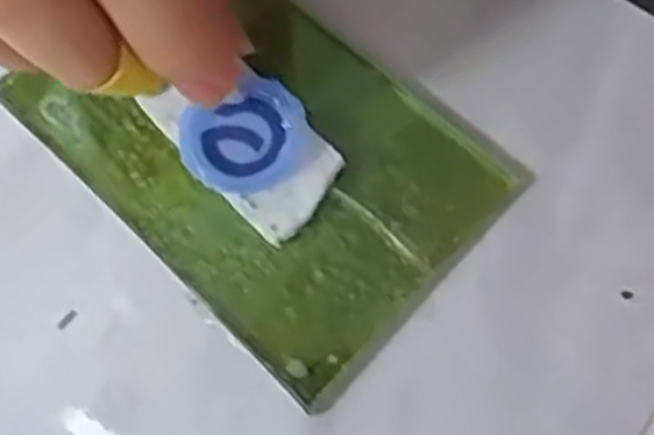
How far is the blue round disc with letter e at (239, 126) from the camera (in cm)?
20.5
